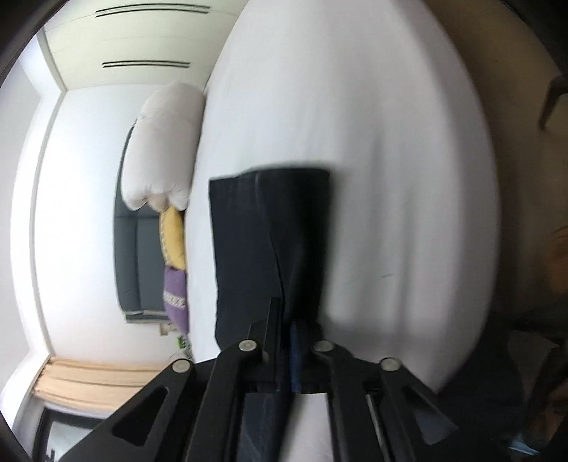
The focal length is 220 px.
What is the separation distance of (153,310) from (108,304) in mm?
546

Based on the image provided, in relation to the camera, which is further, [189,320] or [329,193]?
[189,320]

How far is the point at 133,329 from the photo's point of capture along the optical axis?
5.796 feet

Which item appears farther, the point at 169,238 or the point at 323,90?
the point at 169,238

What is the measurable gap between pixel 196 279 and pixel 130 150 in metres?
0.688

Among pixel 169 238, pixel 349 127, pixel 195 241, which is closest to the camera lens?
pixel 349 127

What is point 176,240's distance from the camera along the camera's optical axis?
119.5 centimetres

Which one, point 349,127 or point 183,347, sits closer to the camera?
point 349,127

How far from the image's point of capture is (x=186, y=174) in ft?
2.749

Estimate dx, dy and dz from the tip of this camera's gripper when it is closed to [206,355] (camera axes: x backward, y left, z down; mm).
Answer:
(-531, 273, 340)

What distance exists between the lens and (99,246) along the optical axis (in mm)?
1572

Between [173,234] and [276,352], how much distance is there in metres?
1.300

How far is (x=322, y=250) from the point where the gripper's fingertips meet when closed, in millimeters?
41

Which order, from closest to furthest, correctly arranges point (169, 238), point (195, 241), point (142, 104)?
1. point (195, 241)
2. point (169, 238)
3. point (142, 104)

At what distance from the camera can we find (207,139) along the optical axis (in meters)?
0.612

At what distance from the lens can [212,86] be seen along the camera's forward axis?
0.722 metres

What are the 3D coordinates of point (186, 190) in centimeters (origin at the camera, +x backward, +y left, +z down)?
(-88.3, 43.3, -24.9)

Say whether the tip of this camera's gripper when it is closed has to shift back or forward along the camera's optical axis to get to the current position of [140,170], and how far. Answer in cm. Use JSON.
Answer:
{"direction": "forward", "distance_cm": 62.6}

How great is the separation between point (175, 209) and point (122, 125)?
1.499 metres

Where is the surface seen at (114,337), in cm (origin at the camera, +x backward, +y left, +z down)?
(-165.0, 181.3, 96.5)

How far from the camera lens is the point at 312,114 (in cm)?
14.1

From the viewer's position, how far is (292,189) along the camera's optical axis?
0.436ft

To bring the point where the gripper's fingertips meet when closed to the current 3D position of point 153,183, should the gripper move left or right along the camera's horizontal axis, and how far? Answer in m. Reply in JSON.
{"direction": "left", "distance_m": 0.553}

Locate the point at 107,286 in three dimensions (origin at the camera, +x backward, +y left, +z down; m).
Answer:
(-1.629, 1.763, 0.394)

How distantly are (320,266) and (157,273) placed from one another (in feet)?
6.708

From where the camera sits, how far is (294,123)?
0.533ft

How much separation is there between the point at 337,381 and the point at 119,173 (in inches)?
93.23
